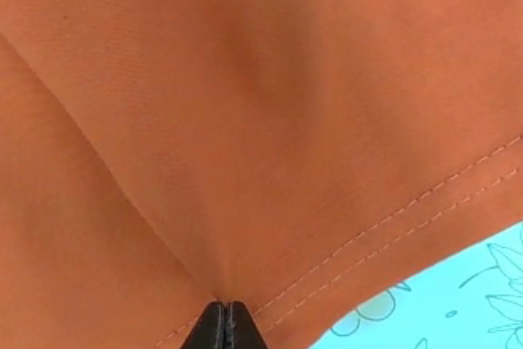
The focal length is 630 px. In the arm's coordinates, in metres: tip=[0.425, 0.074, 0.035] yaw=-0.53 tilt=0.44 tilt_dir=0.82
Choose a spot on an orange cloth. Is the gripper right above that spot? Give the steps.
Orange cloth: at (58, 93)
Where the gripper would land: (221, 294)
Gap right in the image ≈ -0.035 m
Gap up in the image ≈ 0.049 m
Image right, in the arm's axes = (cos(yaw), sin(yaw)) = (cos(-0.53), sin(-0.53)) = (0.863, -0.506)
Image up, in the arm's axes = (-sin(yaw), cos(yaw)) = (0.506, 0.863)
Move = gap right * image right + gap up * image up = -0.035 * (0.863, -0.506) + 0.049 * (0.506, 0.863) = (-0.005, 0.060) m
New position = tip + move = (0.425, 0.074) + (-0.005, 0.060) = (0.420, 0.134) m
Length of the move = sqrt((-0.005)^2 + 0.060^2) = 0.060 m
Lined up (within 0.02 m)? 0.060 >= 0.02, so no
